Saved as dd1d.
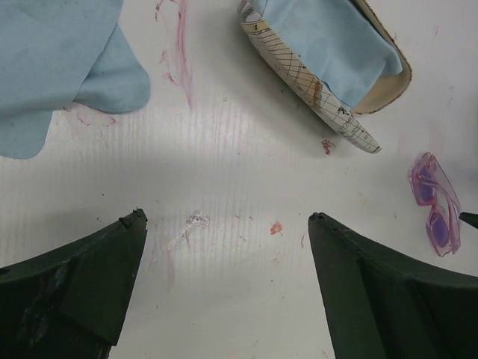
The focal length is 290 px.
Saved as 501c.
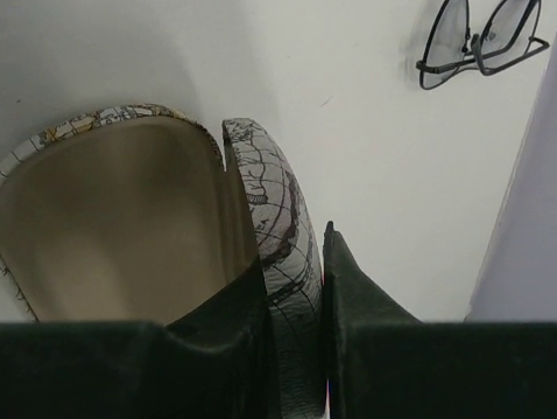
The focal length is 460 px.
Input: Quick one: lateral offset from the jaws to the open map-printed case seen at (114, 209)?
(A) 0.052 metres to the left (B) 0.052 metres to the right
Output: A
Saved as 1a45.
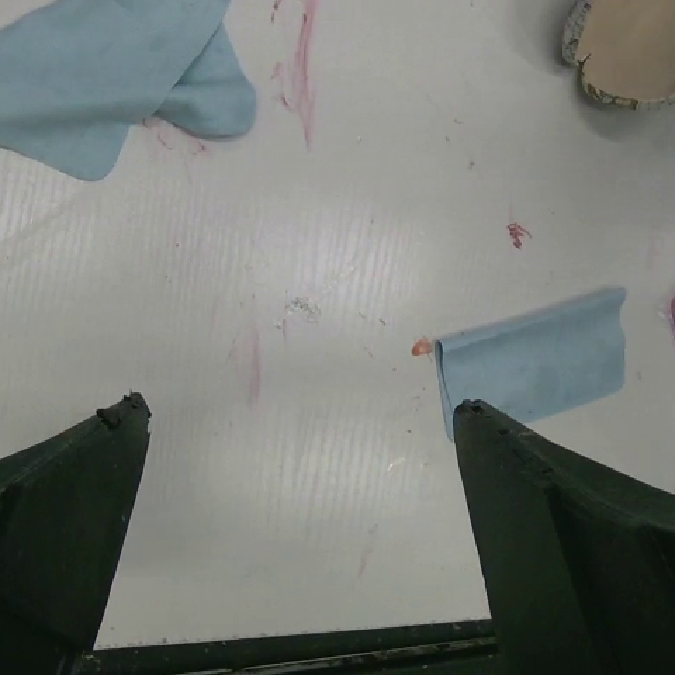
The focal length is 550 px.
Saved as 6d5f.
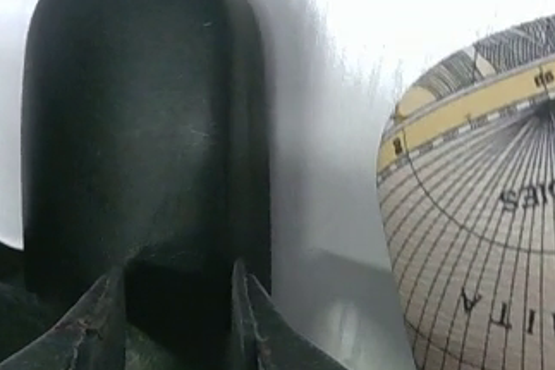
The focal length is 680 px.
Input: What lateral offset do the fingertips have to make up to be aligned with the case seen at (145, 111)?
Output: 0.007 metres to the left.
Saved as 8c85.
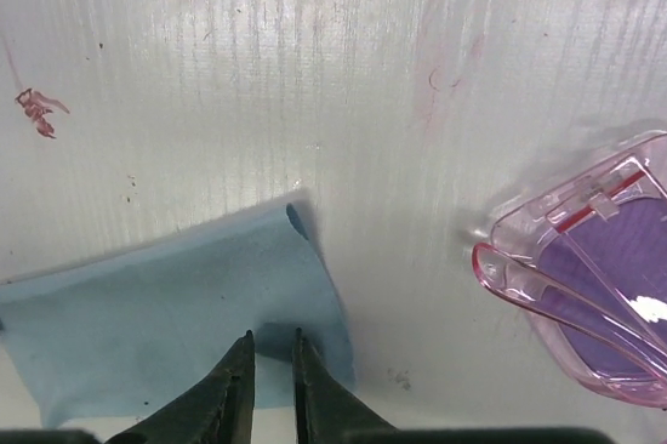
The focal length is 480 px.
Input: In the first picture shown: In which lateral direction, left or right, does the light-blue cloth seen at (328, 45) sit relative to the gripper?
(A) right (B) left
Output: A
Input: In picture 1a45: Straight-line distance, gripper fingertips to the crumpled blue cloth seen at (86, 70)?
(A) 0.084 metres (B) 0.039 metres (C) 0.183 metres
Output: C
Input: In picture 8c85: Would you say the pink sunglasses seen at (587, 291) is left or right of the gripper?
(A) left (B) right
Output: B
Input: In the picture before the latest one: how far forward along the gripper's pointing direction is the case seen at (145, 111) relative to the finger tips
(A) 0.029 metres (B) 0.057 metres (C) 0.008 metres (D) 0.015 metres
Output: A
